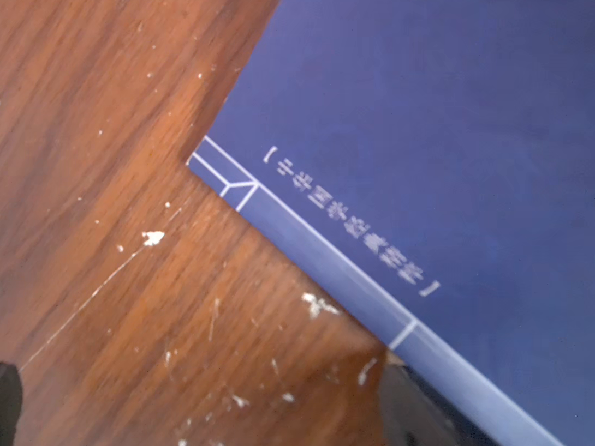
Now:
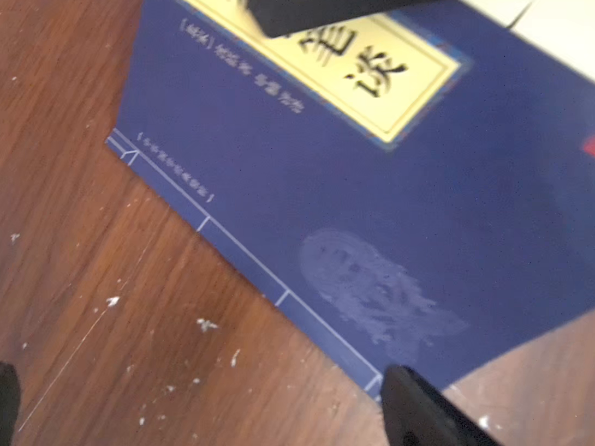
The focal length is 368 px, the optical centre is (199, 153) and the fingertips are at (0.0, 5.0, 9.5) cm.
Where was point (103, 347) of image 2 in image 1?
[127, 312]
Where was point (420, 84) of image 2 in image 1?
out of view
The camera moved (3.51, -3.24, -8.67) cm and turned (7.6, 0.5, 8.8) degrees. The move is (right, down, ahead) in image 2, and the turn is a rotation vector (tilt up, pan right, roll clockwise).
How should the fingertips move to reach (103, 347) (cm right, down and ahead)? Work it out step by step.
In image 1: (127, 312)
Lens distortion: small
Without the rotation = (127, 312) rotated by (-7.6, -0.5, -8.8) degrees = (149, 384)
Shift in x = 149 - 103 = 46 px
Pixels from centre = 149 - 199 = -50 px
Depth = (focal length * move right - pixels from centre * move ahead) / shift = (368 * 3.51 - (-50) * (-8.67)) / 46 = (1291.68 - 433.5) / 46 = 858.18 / 46 = 18.7 cm
Right of the camera ~ -4.8 cm
Down from the camera ~ 9.2 cm
From the fingertips = (right, down, depth) - fingertips = (-4.8, 9.2, 18.7) - (0.0, 5.0, 9.5) = (-4.8, 4.2, 9.2) cm
Is that point where the fingertips would close? no
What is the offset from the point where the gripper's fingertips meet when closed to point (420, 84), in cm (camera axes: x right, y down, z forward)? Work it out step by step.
In image 1: out of view, so can't triangulate
Depth ~ 11.2 cm
Right of the camera = (x - centre x) * depth / focal length = (420 - 199) * 11.2 / 368 = 6.7 cm
Down from the camera = (y - centre y) * depth / focal length = (84 - 153) * 11.2 / 368 = -2.1 cm
From the fingertips = (right, down, depth) - fingertips = (6.7, -2.1, 11.2) - (0.0, 5.0, 9.5) = (6.7, -7.1, 1.7) cm
Is that point where the fingertips would close? no
